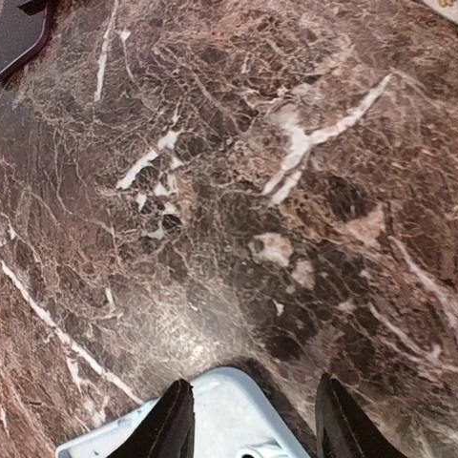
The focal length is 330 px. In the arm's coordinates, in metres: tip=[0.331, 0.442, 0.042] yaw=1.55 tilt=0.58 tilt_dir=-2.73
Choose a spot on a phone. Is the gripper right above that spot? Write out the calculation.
Phone: at (25, 23)
Going straight down, the gripper lands at: (274, 367)
Offset right in the picture ≈ -0.190 m
Offset up in the picture ≈ 0.221 m
Picture right, in the arm's axes = (cos(yaw), sin(yaw)) = (cos(1.55), sin(1.55)) = (0.021, 1.000)
Picture up, in the arm's axes = (-sin(yaw), cos(yaw)) = (-1.000, 0.021)
Move = offset right · picture right + offset up · picture up = -0.190 · (0.021, 1.000) + 0.221 · (-1.000, 0.021) = (-0.225, -0.185) m
Target = tip + move = (0.331, 0.442) + (-0.225, -0.185) = (0.106, 0.257) m
Length of the move = √((-0.225)² + (-0.185)²) = 0.291 m
Lined up (within 0.02 m)? 0.291 ≥ 0.02, so no
